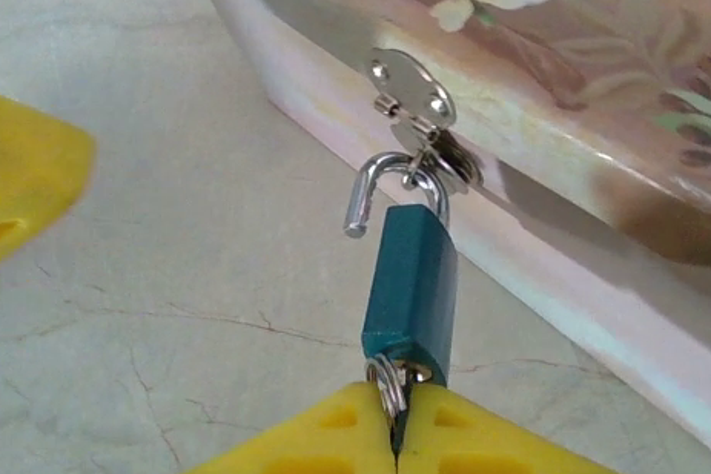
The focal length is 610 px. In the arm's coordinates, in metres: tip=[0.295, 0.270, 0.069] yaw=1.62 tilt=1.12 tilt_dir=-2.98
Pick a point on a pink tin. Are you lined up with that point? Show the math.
Pink tin: pixel (625, 25)
Going straight down, the gripper lands at: (397, 422)
Gap right in the picture ≈ 0.044 m
Gap up in the picture ≈ 0.050 m
Picture right, in the arm's axes = (cos(yaw), sin(yaw)) = (cos(1.62), sin(1.62)) = (-0.049, 0.999)
Picture up, in the arm's axes = (-sin(yaw), cos(yaw)) = (-0.999, -0.049)
Move = gap right × picture right + gap up × picture up = 0.044 × (-0.049, 0.999) + 0.050 × (-0.999, -0.049) = (-0.052, 0.042) m
New position = tip + move = (0.295, 0.270) + (-0.052, 0.042) = (0.243, 0.312) m
Length of the move = √((-0.052)² + 0.042²) = 0.067 m
Lined up (within 0.02 m)? 0.067 ≥ 0.02, so no
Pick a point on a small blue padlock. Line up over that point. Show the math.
Small blue padlock: pixel (410, 278)
Going straight down, the gripper lands at: (397, 422)
Gap right in the picture ≈ 0.005 m
Gap up in the picture ≈ 0.018 m
Picture right, in the arm's axes = (cos(yaw), sin(yaw)) = (cos(1.62), sin(1.62)) = (-0.049, 0.999)
Picture up, in the arm's axes = (-sin(yaw), cos(yaw)) = (-0.999, -0.049)
Move = gap right × picture right + gap up × picture up = 0.005 × (-0.049, 0.999) + 0.018 × (-0.999, -0.049) = (-0.018, 0.004) m
New position = tip + move = (0.295, 0.270) + (-0.018, 0.004) = (0.277, 0.274) m
Length of the move = √((-0.018)² + 0.004²) = 0.018 m
Lined up before moving (within 0.02 m)? 0.018 < 0.02, so yes
